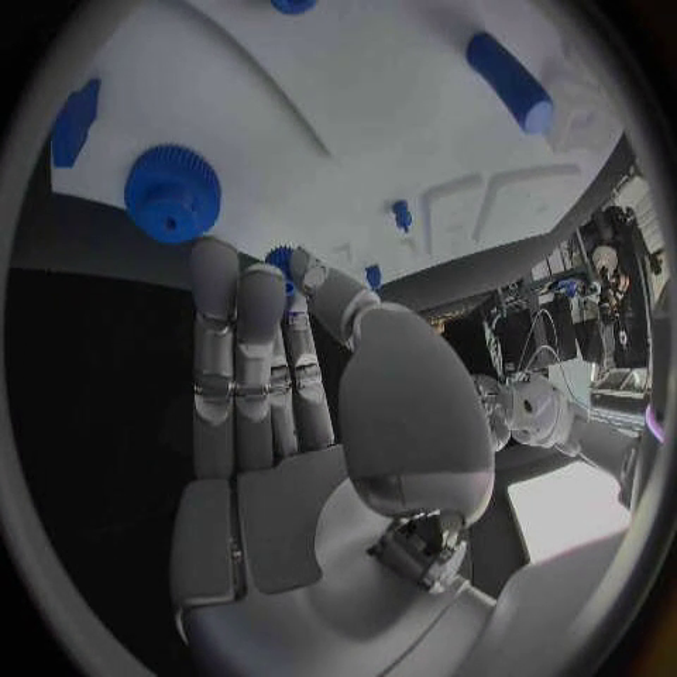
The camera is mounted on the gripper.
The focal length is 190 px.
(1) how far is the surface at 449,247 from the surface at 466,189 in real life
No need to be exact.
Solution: About 0.11 m
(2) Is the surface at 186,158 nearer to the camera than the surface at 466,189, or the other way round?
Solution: The surface at 186,158
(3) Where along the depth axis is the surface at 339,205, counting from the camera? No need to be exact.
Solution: About 0.13 m
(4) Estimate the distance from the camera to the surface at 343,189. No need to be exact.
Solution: About 0.12 m
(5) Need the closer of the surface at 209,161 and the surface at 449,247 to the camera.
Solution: The surface at 209,161
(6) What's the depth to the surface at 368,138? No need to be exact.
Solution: About 0.08 m
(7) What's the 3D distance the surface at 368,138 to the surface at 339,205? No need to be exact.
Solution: About 0.05 m
